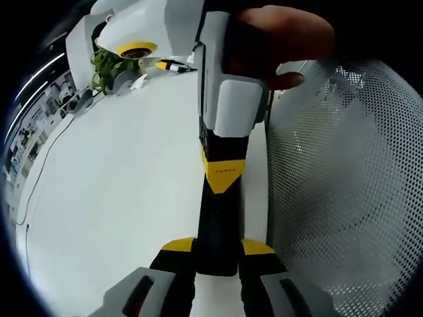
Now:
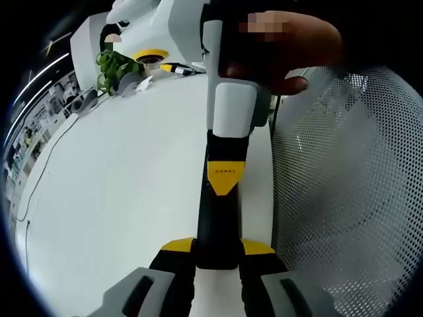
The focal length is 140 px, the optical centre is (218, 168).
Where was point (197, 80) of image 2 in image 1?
[192, 78]
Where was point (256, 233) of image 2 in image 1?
[254, 232]
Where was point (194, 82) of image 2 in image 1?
[189, 79]
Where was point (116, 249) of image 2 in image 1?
[114, 250]
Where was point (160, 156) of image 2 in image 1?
[154, 156]
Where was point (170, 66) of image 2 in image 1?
[165, 63]
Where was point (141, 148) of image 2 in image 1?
[136, 148]
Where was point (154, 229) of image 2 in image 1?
[150, 229]
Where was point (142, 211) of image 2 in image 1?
[138, 212]
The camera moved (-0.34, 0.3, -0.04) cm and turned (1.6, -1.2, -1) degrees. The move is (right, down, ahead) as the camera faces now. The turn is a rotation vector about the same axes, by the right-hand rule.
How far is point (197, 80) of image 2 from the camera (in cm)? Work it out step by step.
Match in image 1: (192, 78)
Lens distortion: too large to triangulate
Depth ≈ 40.7 cm
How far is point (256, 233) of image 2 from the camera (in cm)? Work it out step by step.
Match in image 1: (254, 232)
Lens distortion: too large to triangulate
Depth ≈ 12.4 cm
